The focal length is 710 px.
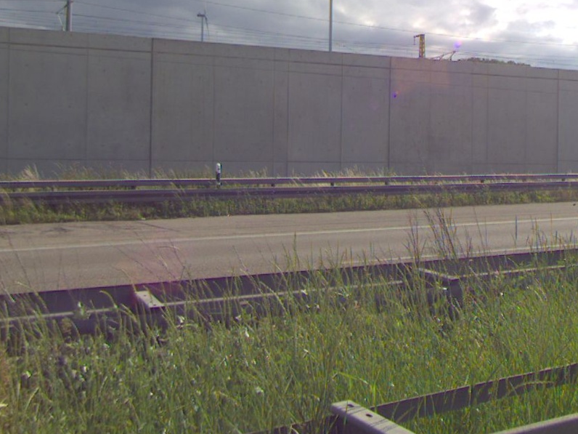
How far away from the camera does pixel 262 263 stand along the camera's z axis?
9.83 metres

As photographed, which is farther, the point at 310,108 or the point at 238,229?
the point at 310,108

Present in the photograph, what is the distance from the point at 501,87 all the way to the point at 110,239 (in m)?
24.4

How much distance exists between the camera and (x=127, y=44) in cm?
2411

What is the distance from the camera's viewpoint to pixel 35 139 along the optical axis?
23.1 m

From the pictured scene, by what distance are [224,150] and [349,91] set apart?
586 cm

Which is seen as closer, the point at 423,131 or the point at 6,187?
the point at 6,187

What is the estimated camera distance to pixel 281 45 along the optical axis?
26.7 m

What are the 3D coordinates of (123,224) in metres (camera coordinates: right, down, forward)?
(-3.43, 0.15, 15.12)

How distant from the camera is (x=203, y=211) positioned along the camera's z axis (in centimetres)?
1874

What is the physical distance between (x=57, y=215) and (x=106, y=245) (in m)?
6.51

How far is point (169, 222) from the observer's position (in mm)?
15403

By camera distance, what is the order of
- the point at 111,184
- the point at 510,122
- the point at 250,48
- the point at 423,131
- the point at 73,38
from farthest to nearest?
the point at 510,122 → the point at 423,131 → the point at 250,48 → the point at 73,38 → the point at 111,184

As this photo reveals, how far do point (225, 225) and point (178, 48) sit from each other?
1194cm

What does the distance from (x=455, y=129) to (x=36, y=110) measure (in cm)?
1735

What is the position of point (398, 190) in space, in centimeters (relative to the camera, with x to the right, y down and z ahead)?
(350, -84, 2268)

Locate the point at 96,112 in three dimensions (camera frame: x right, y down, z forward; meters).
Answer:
(-6.36, -3.34, 23.85)

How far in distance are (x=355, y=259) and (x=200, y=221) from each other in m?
6.58

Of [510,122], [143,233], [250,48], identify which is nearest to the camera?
[143,233]

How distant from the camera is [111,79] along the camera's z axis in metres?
24.0

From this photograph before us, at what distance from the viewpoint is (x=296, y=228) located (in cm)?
1412

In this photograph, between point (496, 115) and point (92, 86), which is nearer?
point (92, 86)

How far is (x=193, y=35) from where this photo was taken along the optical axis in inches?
988
